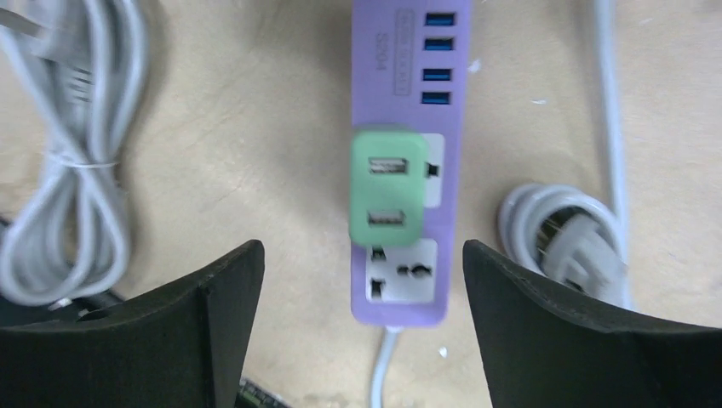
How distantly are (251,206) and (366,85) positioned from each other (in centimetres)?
9.6

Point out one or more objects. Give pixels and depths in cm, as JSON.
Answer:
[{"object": "green plug", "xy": [388, 187], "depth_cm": 12.9}, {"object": "purple power strip", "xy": [400, 93], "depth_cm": 15.6}]

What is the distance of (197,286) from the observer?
9.5 centimetres

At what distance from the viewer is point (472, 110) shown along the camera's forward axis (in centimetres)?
18.7

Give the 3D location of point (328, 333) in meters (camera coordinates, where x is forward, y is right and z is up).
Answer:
(0.226, -0.024, -0.076)

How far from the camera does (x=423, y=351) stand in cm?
22.6

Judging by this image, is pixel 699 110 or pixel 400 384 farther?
pixel 400 384

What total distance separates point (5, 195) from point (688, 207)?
1.252 feet

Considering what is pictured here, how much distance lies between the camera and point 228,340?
0.111m

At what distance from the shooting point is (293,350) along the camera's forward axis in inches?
9.07

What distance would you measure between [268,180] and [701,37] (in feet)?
0.735

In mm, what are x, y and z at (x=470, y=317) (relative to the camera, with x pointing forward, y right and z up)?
(219, 61, -64)

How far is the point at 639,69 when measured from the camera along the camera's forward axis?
0.179 meters

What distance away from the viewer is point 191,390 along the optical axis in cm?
8.9

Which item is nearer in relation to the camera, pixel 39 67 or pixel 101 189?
pixel 39 67

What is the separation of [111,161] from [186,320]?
150mm

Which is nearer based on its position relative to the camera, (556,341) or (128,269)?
(556,341)

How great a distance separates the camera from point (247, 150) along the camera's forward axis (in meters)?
0.198
